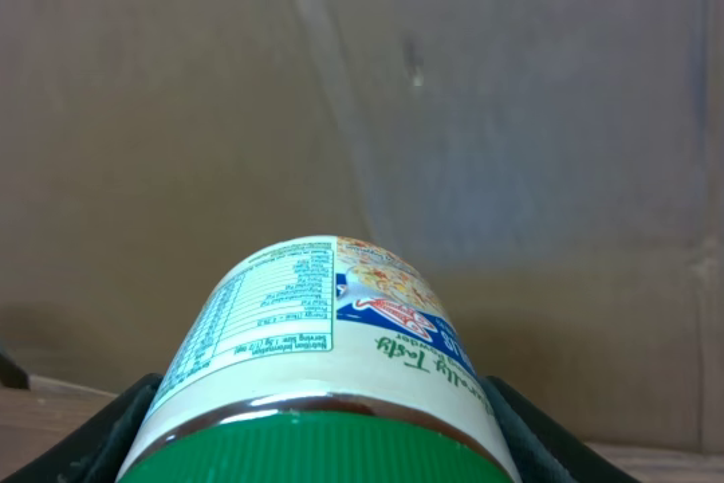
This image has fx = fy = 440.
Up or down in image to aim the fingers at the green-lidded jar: up
